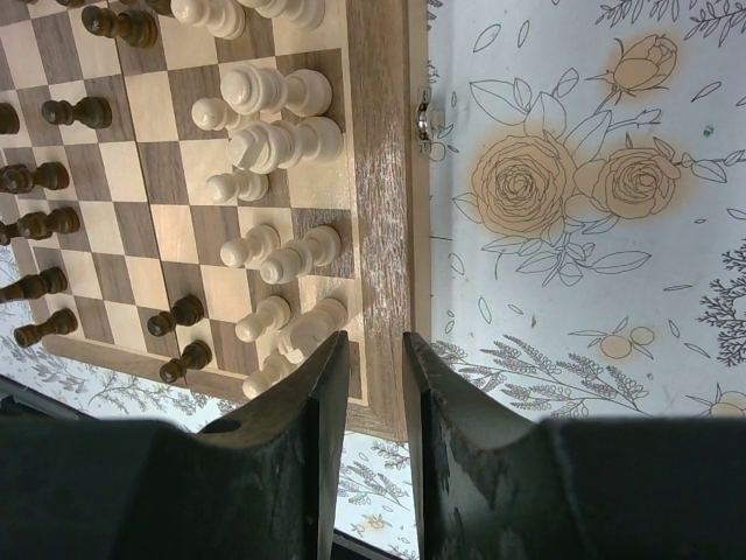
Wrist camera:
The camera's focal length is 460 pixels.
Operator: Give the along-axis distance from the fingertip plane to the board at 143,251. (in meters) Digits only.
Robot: 0.095
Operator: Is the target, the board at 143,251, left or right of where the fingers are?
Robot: left
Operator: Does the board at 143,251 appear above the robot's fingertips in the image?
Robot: yes
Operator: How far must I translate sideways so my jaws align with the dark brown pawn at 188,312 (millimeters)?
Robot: left: 98
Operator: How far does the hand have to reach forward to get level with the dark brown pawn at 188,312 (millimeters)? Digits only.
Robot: 63
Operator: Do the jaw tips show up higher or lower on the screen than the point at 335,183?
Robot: lower
